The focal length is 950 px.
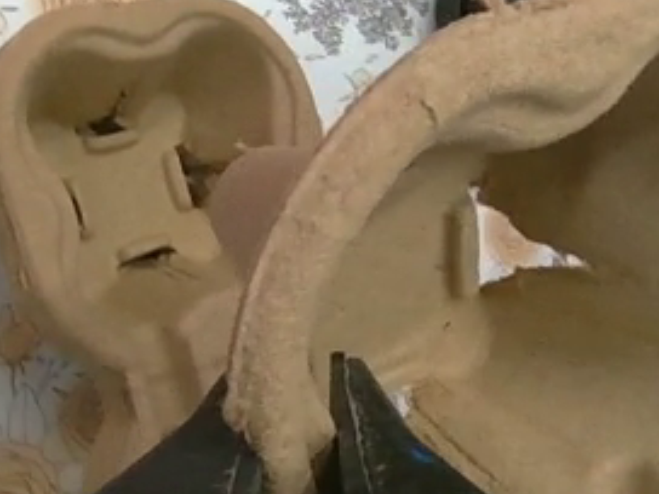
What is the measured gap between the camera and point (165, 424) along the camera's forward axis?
262 mm

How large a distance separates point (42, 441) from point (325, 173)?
0.24 metres

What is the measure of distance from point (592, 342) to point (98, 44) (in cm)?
16.3

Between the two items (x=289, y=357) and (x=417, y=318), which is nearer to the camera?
(x=289, y=357)

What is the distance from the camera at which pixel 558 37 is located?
0.361 feet

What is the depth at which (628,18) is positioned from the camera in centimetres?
11.6

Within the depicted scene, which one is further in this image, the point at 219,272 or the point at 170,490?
the point at 219,272

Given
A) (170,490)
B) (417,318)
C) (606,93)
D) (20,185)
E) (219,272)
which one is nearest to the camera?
(170,490)

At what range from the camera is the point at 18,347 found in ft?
1.00

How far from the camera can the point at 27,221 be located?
24.6 centimetres

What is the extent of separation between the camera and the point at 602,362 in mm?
170

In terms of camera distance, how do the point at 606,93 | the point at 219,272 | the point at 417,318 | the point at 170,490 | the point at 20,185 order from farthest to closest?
the point at 219,272
the point at 20,185
the point at 417,318
the point at 606,93
the point at 170,490

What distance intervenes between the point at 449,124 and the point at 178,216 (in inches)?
8.79

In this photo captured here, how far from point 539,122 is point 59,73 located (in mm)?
184

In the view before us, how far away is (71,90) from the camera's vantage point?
0.28 m

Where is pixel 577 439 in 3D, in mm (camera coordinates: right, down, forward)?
(44, 34, 167)

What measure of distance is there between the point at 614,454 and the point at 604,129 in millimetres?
56

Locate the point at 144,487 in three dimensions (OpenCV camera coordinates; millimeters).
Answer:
(-17, 23, 88)

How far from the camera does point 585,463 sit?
16.3 cm

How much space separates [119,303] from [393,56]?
0.19 m

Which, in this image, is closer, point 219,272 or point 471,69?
point 471,69

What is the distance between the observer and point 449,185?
0.15m

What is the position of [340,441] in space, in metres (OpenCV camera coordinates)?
(0.001, 0.023, 0.111)
